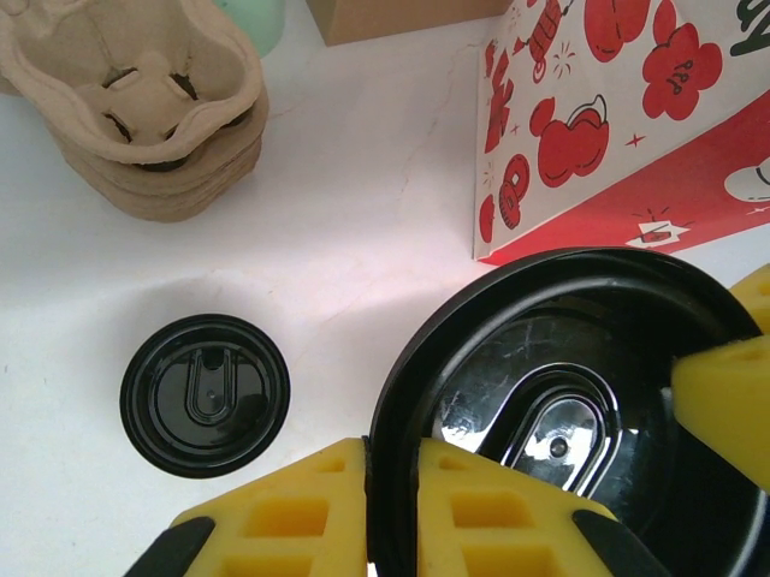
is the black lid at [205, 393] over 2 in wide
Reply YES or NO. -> YES
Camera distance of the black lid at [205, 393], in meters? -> about 0.276 m
